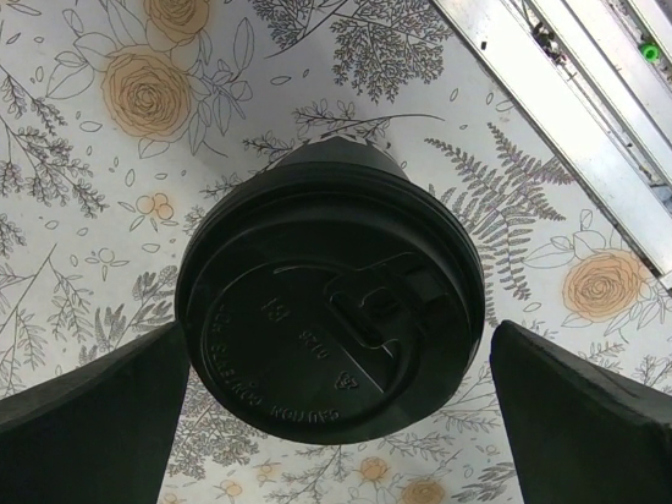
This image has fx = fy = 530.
the round black lid depth from viewpoint (inches): 5.4
